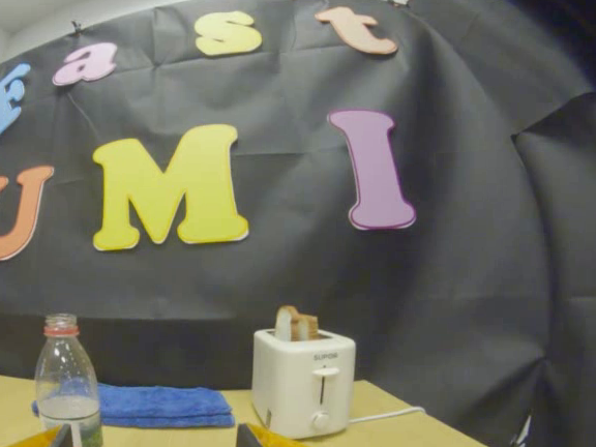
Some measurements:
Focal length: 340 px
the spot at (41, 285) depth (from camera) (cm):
56.2
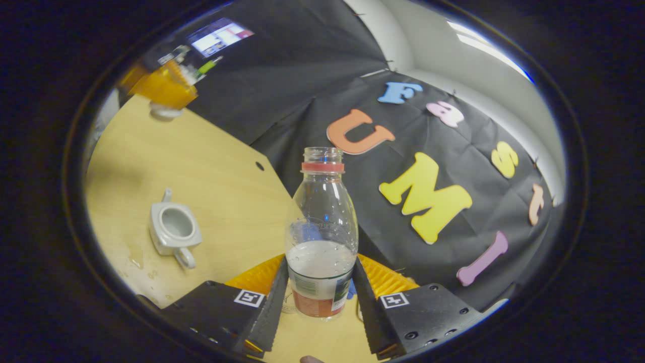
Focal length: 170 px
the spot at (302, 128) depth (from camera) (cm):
89.7
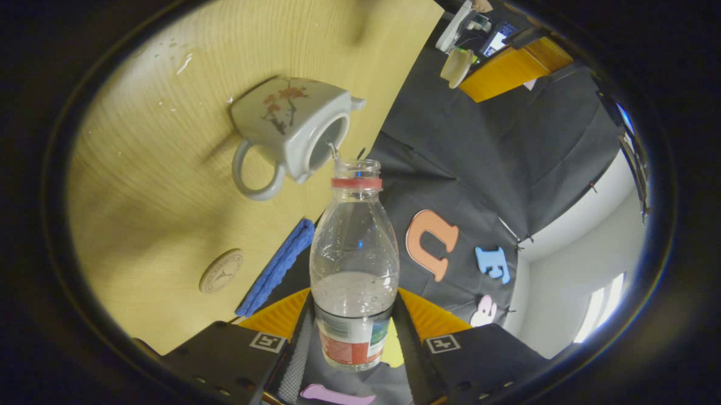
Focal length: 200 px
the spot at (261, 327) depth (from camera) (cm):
7.2
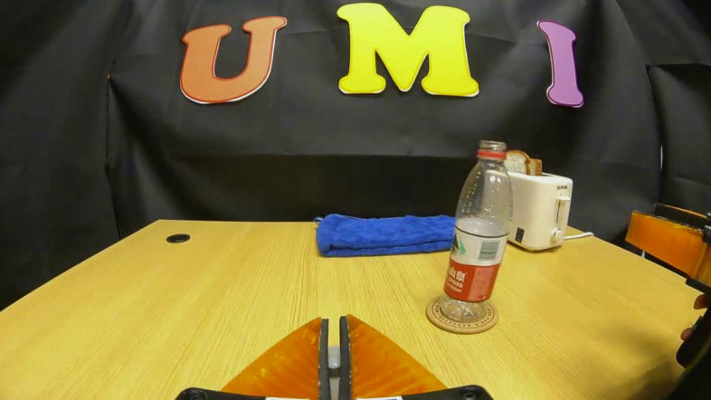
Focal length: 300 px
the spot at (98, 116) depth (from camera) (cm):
55.3
